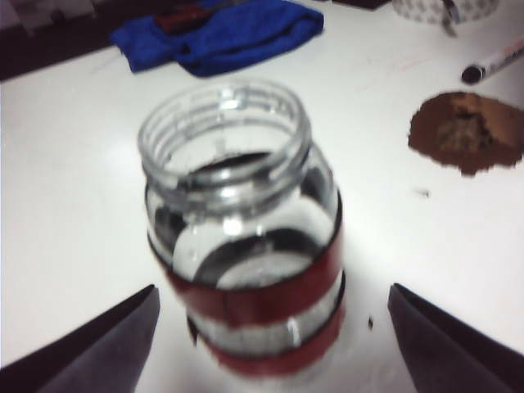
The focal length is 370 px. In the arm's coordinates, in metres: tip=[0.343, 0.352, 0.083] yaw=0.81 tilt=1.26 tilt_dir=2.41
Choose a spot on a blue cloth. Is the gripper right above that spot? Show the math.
Blue cloth: pixel (246, 33)
Going straight down, the gripper lands: below the picture
Offset right in the picture ≈ -0.028 m
Offset up in the picture ≈ 0.345 m
Picture right, in the arm's axes = (cos(yaw), sin(yaw)) = (cos(0.81), sin(0.81)) = (0.689, 0.724)
Picture up, in the arm's axes = (-sin(yaw), cos(yaw)) = (-0.724, 0.689)
Move = offset right * picture right + offset up * picture up = -0.028 * (0.689, 0.724) + 0.345 * (-0.724, 0.689) = (-0.269, 0.217) m
Target = tip + move = (0.343, 0.352) + (-0.269, 0.217) = (0.074, 0.569) m
Length of the move = sqrt((-0.269)^2 + 0.217^2) = 0.346 m
Lined up (within 0.02 m)? 0.346 >= 0.02, so no
